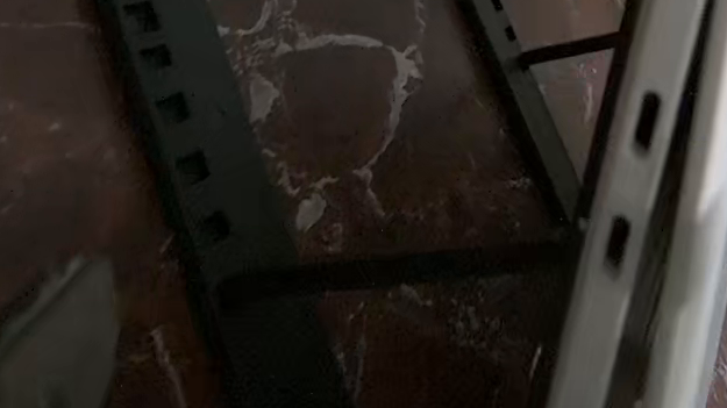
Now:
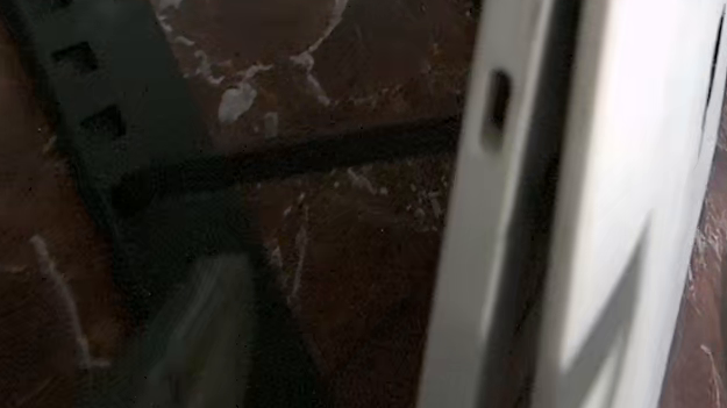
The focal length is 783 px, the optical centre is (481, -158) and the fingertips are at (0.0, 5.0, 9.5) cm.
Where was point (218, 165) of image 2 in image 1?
[302, 273]
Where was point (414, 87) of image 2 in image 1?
[455, 202]
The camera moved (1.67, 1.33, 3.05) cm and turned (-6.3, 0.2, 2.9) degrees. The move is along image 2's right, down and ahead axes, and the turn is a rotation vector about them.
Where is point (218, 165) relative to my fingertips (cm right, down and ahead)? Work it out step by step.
Match in image 1: (302, 273)
Lens distortion: small
Without the rotation = (302, 273) rotated by (6.3, -0.2, -2.9) degrees = (327, 175)
Disparity in x = 327 - 218 = 109 px
Pixels from centre = 327 - 481 = -154 px
Depth = (focal length · move right - pixels from centre · move ahead) / disparity = (783 · 1.67 - (-154) · 3.05) / 109 = (1307.61 - (-469.7)) / 109 = 1777.31 / 109 = 16.3 cm
Right of the camera ≈ -5.5 cm
Down from the camera ≈ 6.3 cm
From the fingertips = (right, down, depth) - fingertips = (-5.5, 6.3, 16.3) - (0.0, 5.0, 9.5) = (-5.5, 1.3, 6.8) cm
If I closed now, would that point be between the fingertips? no
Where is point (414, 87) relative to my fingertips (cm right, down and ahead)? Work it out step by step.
Match in image 1: (455, 202)
Lens distortion: small
Without the rotation = (455, 202) rotated by (6.3, -0.2, -2.9) degrees = (469, 103)
Disparity in x = 469 - 414 = 55 px
Pixels from centre = 469 - 481 = -12 px
Depth = (focal length · move right - pixels from centre · move ahead) / disparity = (783 · 1.67 - (-12) · 3.05) / 55 = (1307.61 - (-36.6)) / 55 = 1344.21 / 55 = 24.4 cm
Right of the camera ≈ -2.1 cm
Down from the camera ≈ 7.2 cm
From the fingertips = (right, down, depth) - fingertips = (-2.1, 7.2, 24.4) - (0.0, 5.0, 9.5) = (-2.1, 2.2, 14.9) cm
If I closed now, would that point be between the fingertips? no
